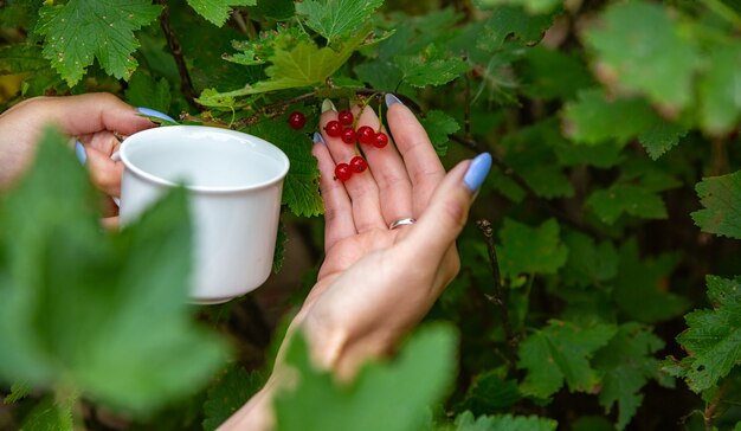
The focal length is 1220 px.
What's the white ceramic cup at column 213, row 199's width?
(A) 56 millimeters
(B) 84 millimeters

(B) 84 millimeters

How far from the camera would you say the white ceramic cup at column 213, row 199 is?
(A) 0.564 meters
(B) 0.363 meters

(A) 0.564 meters

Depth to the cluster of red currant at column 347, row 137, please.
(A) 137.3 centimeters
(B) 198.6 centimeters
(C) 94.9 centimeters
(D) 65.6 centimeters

(D) 65.6 centimeters

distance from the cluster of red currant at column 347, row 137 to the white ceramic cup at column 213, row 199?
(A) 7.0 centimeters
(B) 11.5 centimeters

(B) 11.5 centimeters

